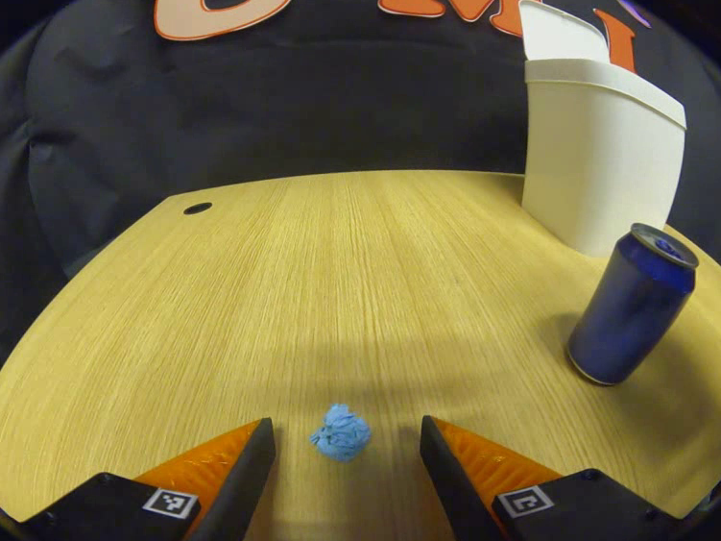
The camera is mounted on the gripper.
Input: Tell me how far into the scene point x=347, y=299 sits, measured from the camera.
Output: Around 23.7 centimeters.
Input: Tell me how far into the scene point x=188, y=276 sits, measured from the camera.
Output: Around 27.3 centimeters.
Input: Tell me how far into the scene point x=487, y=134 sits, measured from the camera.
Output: Around 47.4 centimeters.
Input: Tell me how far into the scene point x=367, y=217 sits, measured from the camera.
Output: Around 35.8 centimeters.
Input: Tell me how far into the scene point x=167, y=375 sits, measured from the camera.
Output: Around 17.3 centimeters.
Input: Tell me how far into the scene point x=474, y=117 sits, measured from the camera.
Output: Around 45.2 centimeters.
